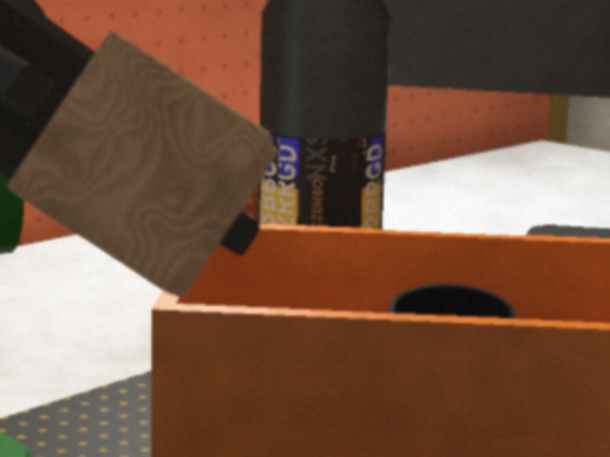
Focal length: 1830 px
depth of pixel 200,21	1.666 m
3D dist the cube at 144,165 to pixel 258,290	0.646 m
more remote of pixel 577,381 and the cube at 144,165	Pixel 577,381
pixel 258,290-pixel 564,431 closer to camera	Pixel 564,431
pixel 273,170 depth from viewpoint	1.240 m
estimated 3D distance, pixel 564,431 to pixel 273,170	0.375 m
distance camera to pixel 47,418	1.125 m
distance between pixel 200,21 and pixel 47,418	0.625 m
